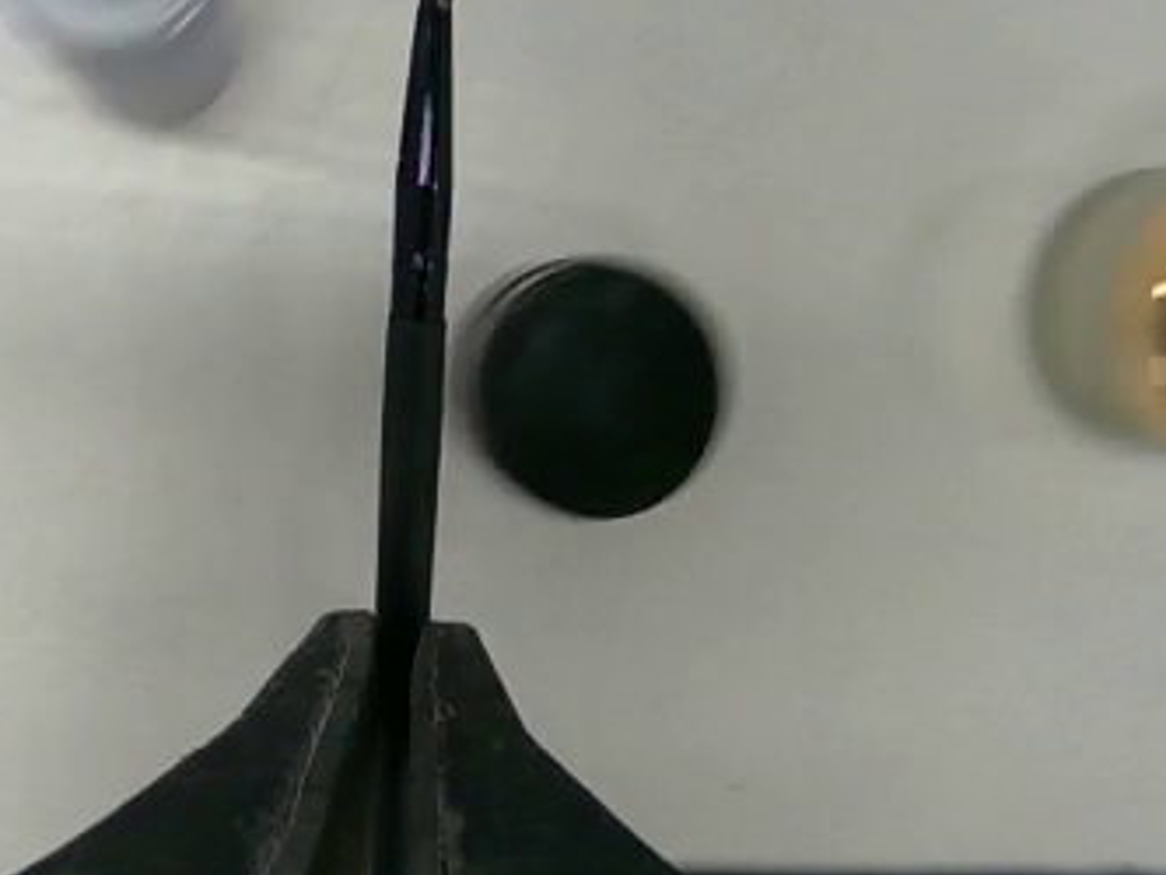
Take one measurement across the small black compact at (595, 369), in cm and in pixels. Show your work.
Actual span ≈ 4.3 cm
Opposite edges: (516, 489), (658, 277)
Apparent span = √((658 − 516)² + (489 − 277)²) = 255 px
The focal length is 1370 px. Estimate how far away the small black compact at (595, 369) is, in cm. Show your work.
Distance = focal length × actual span / apparent span = 1370 × 4.3 / 255 = 23.1 cm
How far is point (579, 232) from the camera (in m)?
0.261
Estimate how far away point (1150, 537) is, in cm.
28.9
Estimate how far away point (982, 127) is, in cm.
26.8
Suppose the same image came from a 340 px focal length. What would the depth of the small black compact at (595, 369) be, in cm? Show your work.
Distance = focal length × actual span / apparent span = 340 × 4.3 / 255 = 5.7 cm
